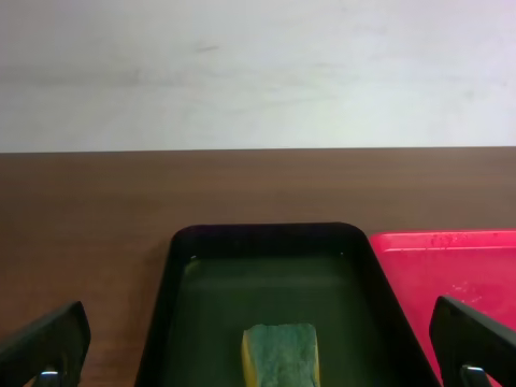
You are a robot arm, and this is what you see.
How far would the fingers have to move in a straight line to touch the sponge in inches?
About 6.7 inches.
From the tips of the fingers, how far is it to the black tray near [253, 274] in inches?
approx 10.0 inches
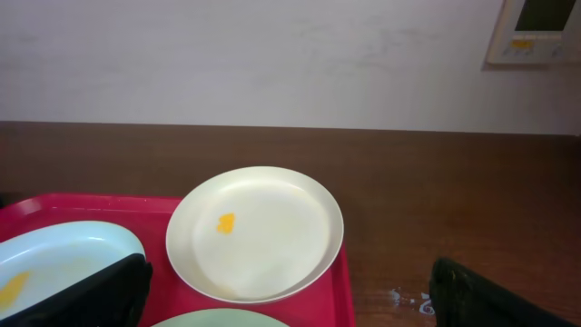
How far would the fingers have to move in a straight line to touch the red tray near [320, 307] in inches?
About 7.8 inches.
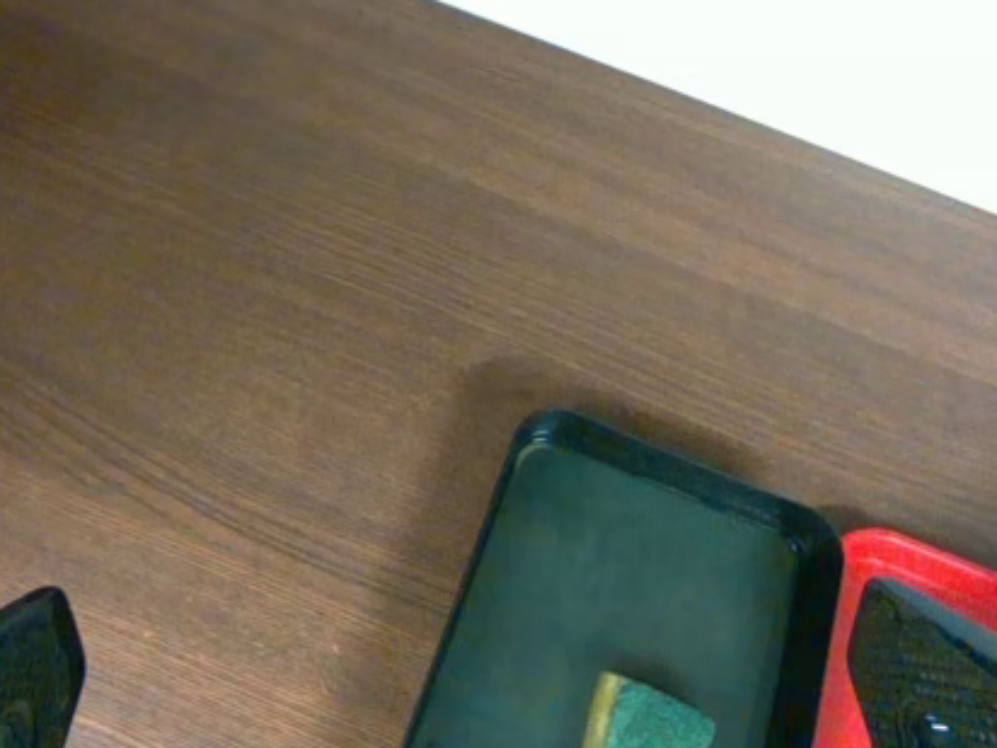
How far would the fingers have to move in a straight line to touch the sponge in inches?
About 13.3 inches.
